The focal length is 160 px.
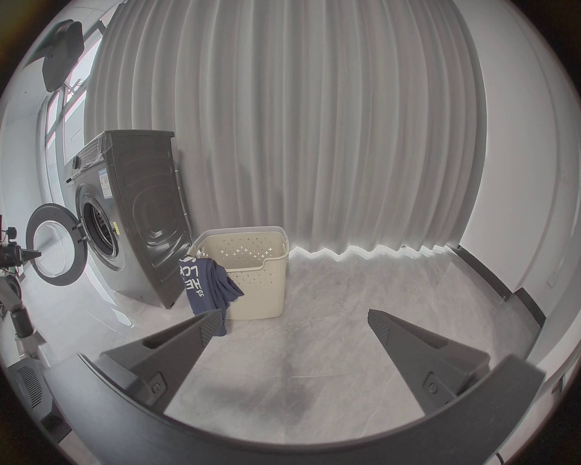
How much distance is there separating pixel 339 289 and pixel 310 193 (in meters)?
0.581

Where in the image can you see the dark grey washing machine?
(145,212)

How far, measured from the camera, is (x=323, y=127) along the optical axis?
723mm

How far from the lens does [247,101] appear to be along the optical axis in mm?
657

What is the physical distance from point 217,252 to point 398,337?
0.778 metres

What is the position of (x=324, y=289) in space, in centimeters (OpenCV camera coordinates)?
(18.7, 31.5, 82.2)

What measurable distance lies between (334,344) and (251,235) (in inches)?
23.55

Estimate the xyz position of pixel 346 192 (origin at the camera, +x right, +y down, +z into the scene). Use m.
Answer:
(0.338, -0.240, 0.898)

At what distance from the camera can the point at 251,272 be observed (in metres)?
0.518

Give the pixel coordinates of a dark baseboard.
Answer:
(490, 278)

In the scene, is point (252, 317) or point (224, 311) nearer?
point (224, 311)

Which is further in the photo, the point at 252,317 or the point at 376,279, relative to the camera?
the point at 376,279

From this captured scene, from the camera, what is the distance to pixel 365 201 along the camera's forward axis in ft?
3.129

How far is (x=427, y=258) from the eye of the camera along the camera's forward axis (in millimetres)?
1030

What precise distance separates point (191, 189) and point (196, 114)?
47.1cm

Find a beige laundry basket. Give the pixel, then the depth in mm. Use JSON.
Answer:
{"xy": [266, 285], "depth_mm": 555}

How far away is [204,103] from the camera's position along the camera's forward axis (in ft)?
2.119

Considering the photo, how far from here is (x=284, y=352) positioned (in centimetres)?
52.0

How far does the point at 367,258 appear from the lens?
106.5 cm

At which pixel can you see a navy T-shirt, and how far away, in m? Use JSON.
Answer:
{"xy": [205, 288], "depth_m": 0.457}
